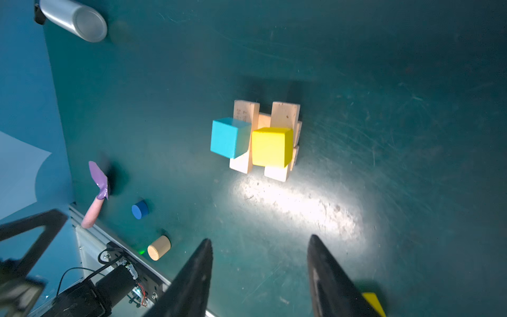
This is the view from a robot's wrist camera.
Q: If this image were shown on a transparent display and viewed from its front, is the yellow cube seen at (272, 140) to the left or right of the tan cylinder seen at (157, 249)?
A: right
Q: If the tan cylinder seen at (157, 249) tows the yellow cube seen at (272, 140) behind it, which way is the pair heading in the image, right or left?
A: left
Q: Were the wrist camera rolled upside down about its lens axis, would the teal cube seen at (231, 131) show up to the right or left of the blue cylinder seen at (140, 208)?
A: left
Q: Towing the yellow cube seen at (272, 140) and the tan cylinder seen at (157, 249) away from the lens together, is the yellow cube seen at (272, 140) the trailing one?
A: yes
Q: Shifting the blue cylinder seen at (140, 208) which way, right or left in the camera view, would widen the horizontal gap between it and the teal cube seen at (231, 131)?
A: left
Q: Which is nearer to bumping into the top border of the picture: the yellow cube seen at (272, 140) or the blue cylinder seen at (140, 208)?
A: the yellow cube
